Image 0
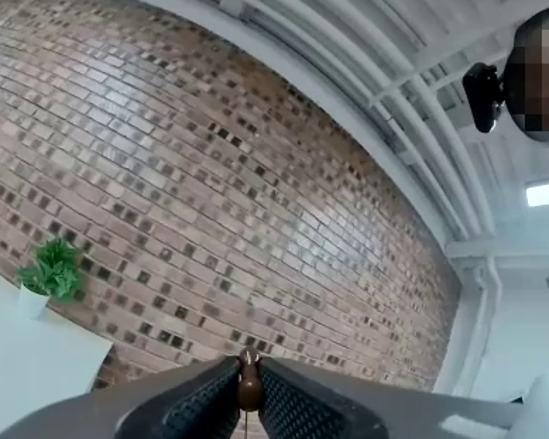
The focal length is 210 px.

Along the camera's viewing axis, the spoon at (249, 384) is 8 cm out.
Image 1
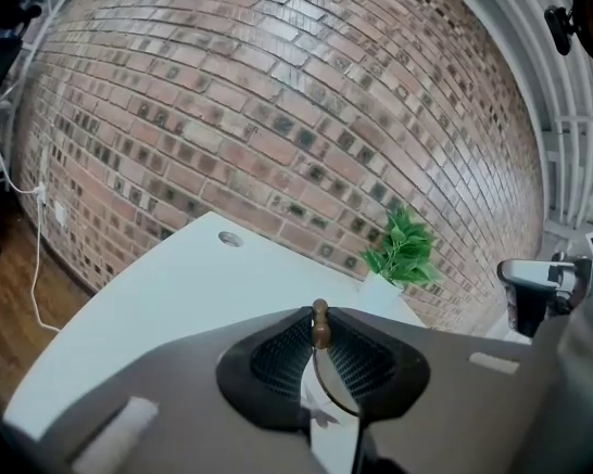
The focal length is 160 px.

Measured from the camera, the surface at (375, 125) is 37 cm away.
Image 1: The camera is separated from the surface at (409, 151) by 40 cm.
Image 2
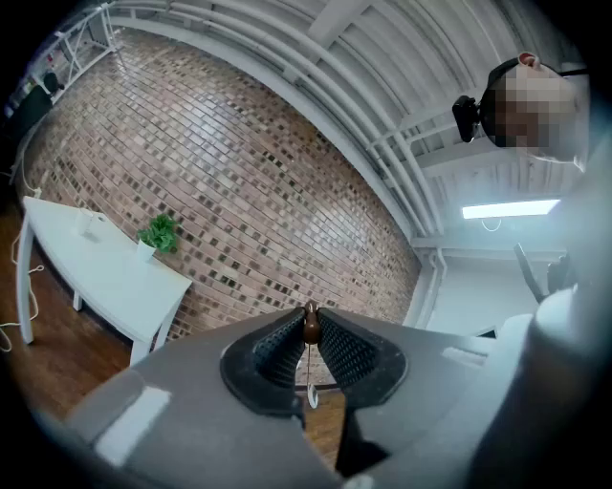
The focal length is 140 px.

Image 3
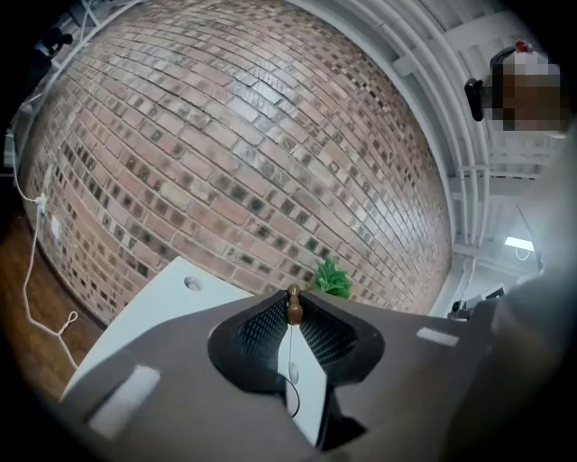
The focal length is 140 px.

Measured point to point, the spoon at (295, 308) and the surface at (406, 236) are 103 cm apart.
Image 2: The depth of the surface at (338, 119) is 131 cm.
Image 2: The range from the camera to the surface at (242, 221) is 90 cm.
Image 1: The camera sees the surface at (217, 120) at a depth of 34 cm.
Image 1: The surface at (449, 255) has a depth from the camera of 57 cm.
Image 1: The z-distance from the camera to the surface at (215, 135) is 36 cm.
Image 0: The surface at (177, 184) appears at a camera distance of 82 cm.
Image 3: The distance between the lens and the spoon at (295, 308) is 10 cm.
